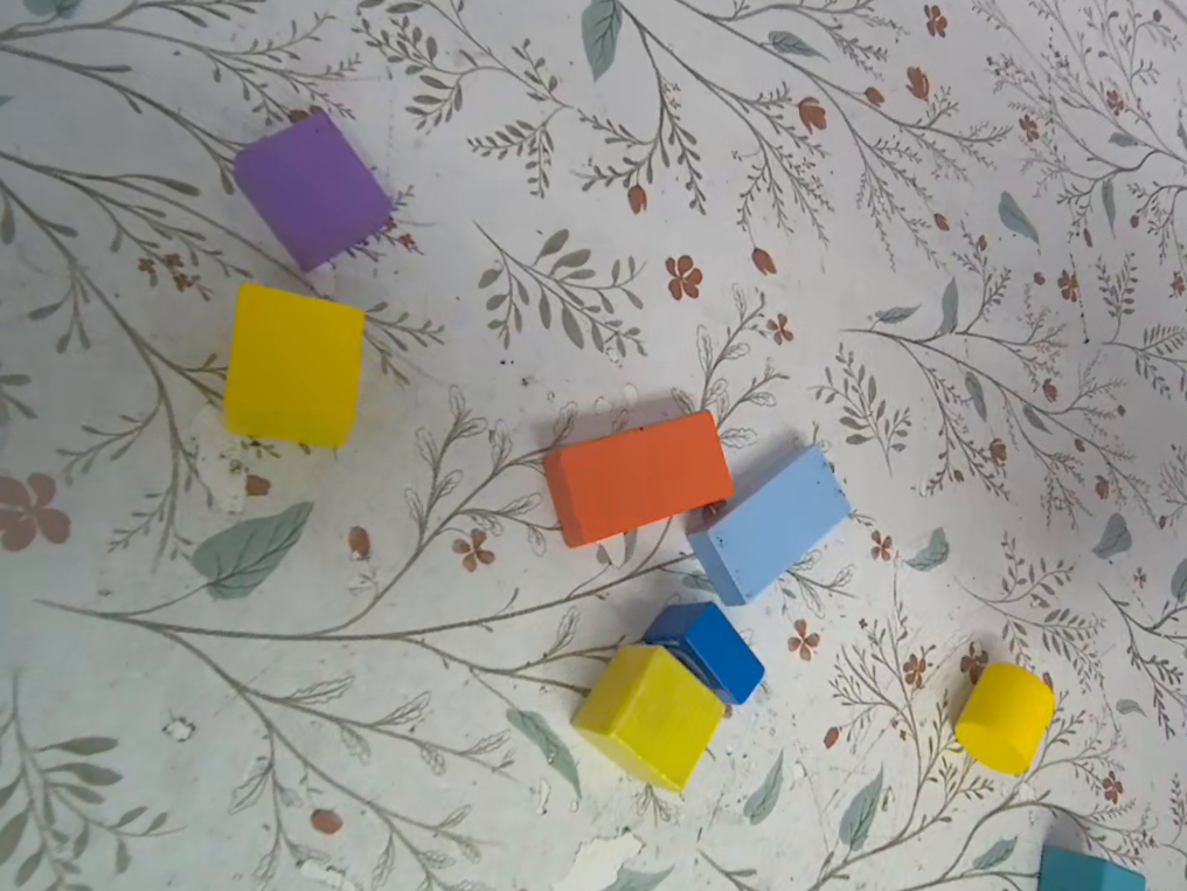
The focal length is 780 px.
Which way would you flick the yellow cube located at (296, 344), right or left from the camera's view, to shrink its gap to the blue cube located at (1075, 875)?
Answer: Right
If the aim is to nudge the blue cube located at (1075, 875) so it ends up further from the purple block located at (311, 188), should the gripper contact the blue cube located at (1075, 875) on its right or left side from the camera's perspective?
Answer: Left
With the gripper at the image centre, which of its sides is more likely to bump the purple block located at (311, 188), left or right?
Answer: Left
